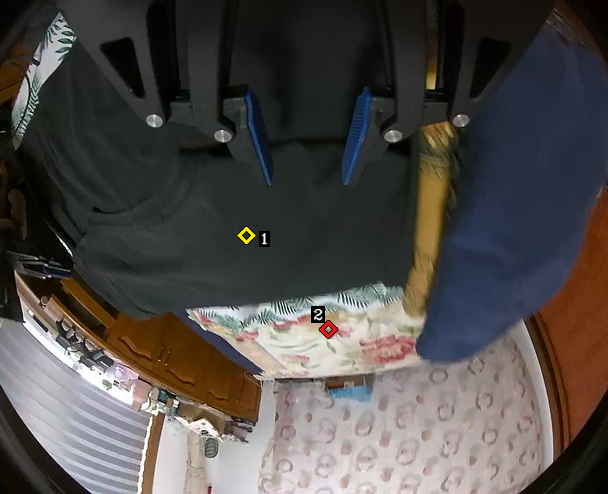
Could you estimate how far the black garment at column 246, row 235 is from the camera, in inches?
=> 8.1 inches
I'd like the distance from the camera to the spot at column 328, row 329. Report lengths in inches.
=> 32.4 inches
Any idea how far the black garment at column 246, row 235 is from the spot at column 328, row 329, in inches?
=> 28.2 inches
